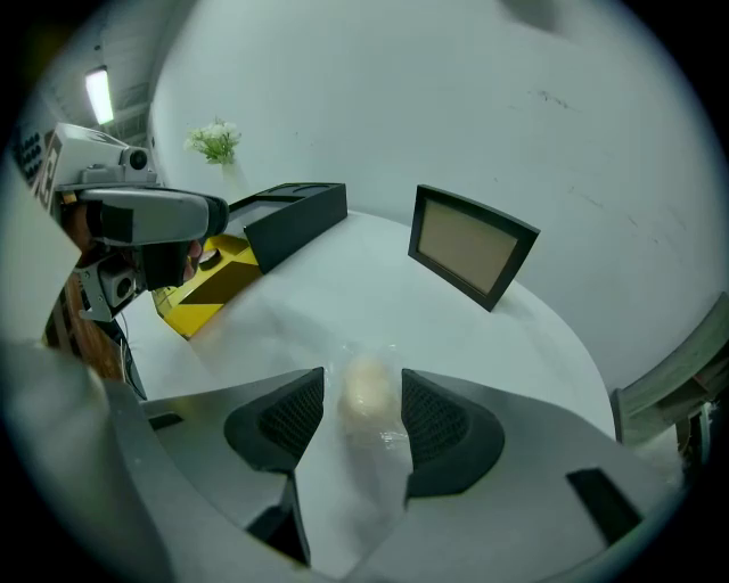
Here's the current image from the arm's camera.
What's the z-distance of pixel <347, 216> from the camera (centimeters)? 40.4 cm
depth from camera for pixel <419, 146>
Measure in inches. 11.1 in
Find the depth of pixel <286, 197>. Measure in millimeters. 316 mm
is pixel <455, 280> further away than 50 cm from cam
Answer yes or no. No
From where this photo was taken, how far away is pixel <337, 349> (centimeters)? 16.4 cm
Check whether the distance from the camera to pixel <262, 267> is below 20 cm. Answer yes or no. No
